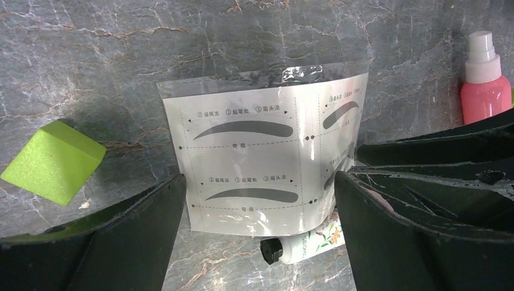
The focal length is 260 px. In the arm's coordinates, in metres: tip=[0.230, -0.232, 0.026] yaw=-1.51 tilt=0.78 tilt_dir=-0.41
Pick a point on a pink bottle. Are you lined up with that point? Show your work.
Pink bottle: pixel (486, 93)
Going straight down, the gripper lands at: (257, 178)
Error right in the image ≈ 0.204 m
Error up in the image ≈ 0.047 m
Image right, in the arm's axes = (cos(yaw), sin(yaw)) = (cos(-1.51), sin(-1.51)) = (0.061, -0.998)
Image up, in the arm's axes = (-sin(yaw), cos(yaw)) = (0.998, 0.061)
Move = error right × image right + error up × image up = 0.204 × (0.061, -0.998) + 0.047 × (0.998, 0.061) = (0.059, -0.201) m
Target = tip + move = (0.230, -0.232) + (0.059, -0.201) = (0.289, -0.433) m
Length of the move = √(0.059² + (-0.201)²) = 0.209 m
Lined up (within 0.02 m)? 0.209 ≥ 0.02, so no
